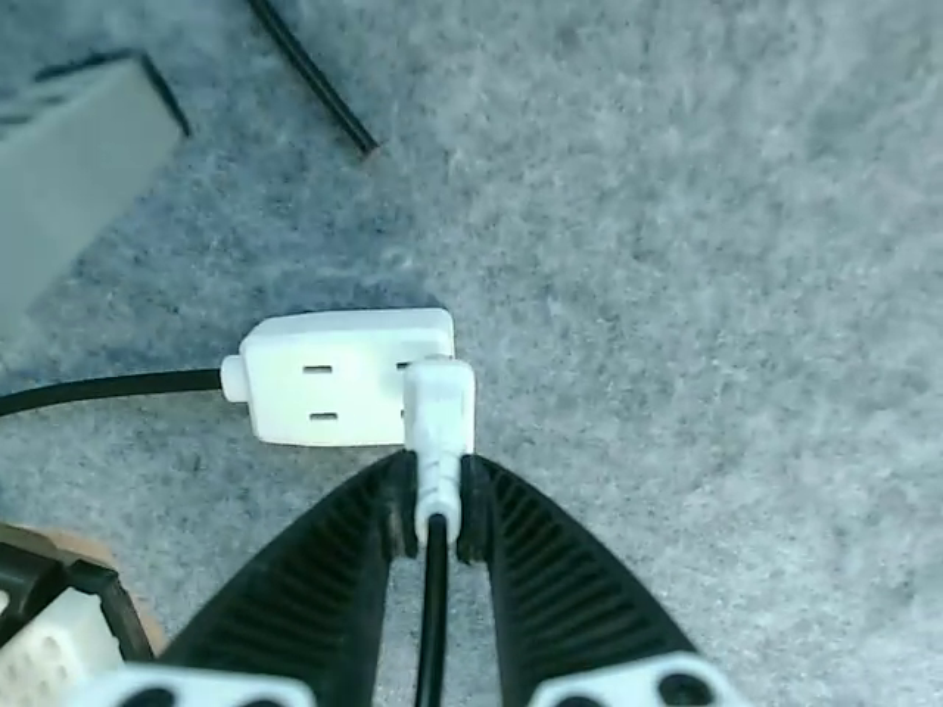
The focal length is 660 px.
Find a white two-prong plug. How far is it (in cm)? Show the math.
Pixel: (438, 413)
Endpoints: (414, 452), (472, 452)
Size in the image = 472 - 414 = 58 px
Actual size ≈ 1.2 cm
Distance from the camera = focal length × actual size / size in the image = 660 × 1.2 / 58 = 13.7 cm
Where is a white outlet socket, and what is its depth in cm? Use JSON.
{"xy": [332, 382], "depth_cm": 16.1}
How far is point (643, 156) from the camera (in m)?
0.157
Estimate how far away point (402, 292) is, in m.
0.170
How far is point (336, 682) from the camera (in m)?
0.081
